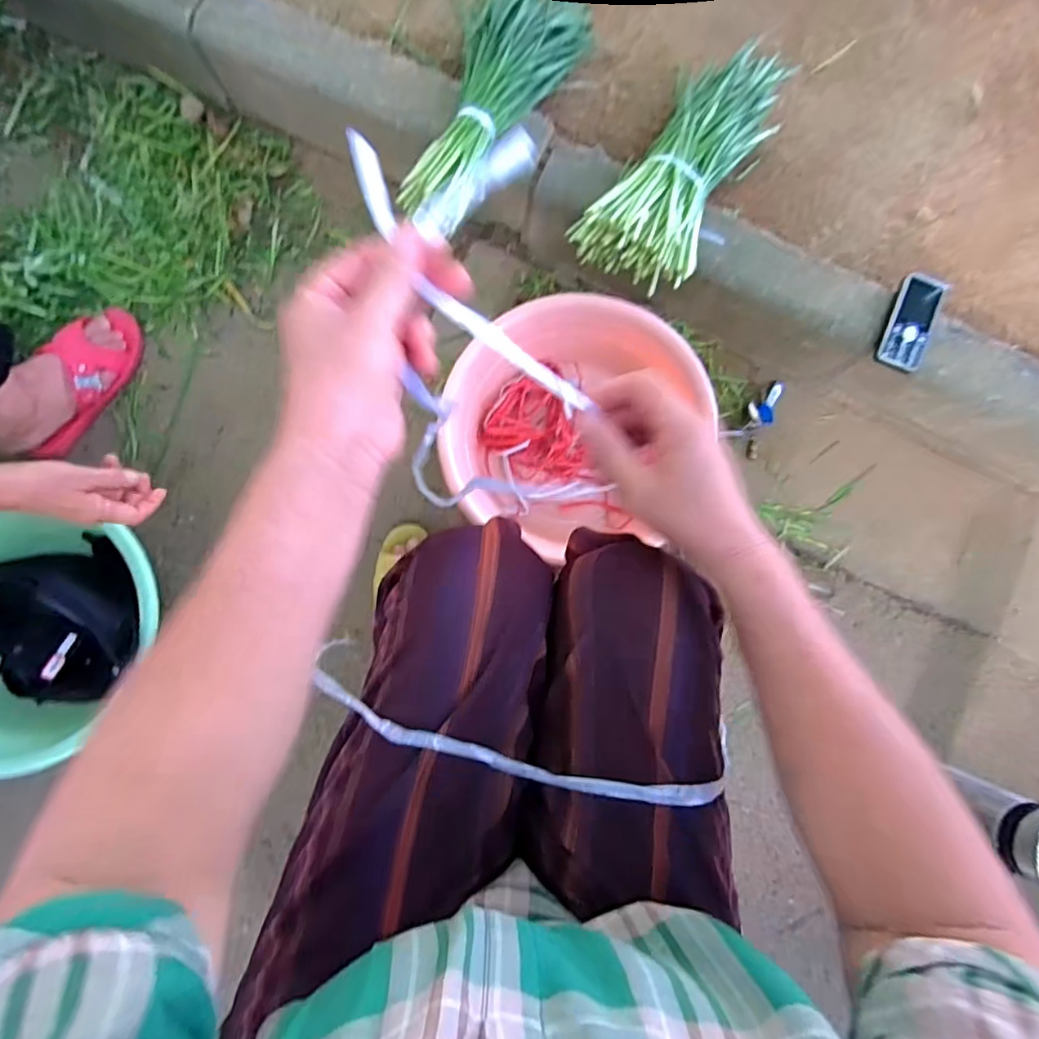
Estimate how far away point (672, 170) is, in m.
0.658
